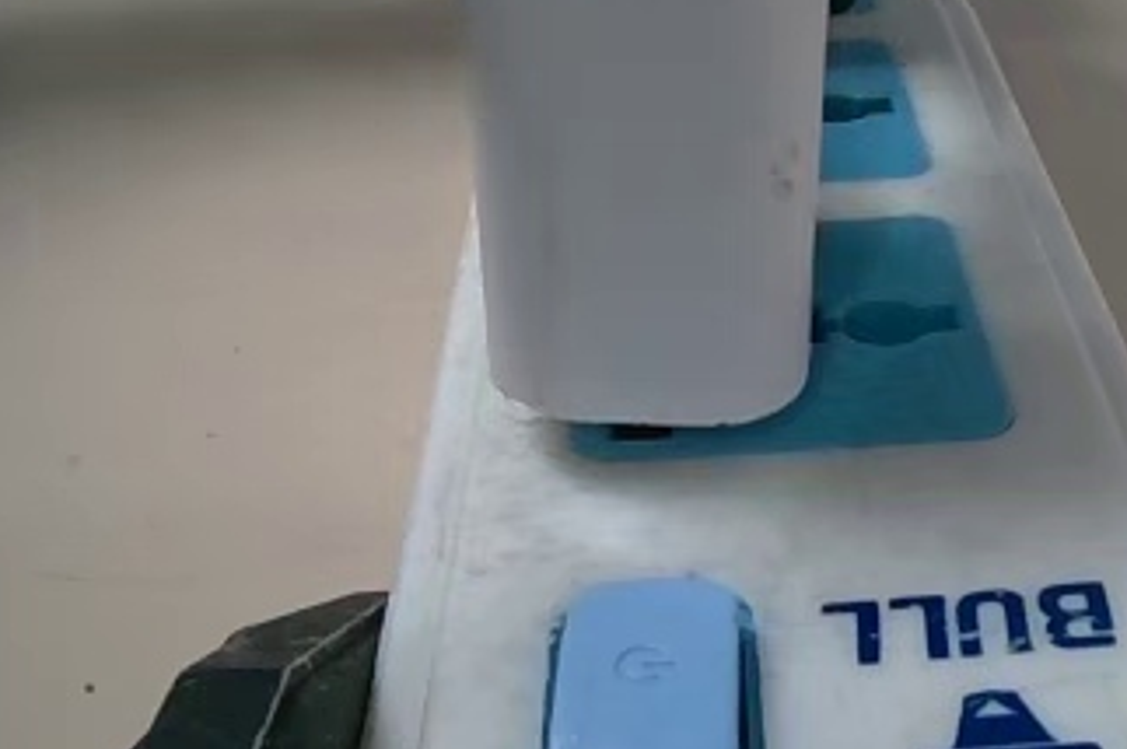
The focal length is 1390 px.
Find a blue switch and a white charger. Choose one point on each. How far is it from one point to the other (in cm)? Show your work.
Blue switch: pixel (645, 708), depth ≈ 7.7 cm
White charger: pixel (645, 22), depth ≈ 7.7 cm
Offset across the image ≈ 3.8 cm
Depth offset = 7.7 - 7.7 = 0.0 cm
Distance = √(offset across the image² + depth offset²) = √(3.8² + 0.0²) = 3.8 cm
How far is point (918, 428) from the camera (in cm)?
9.9
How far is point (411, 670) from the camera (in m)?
0.08
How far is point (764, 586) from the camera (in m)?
0.09
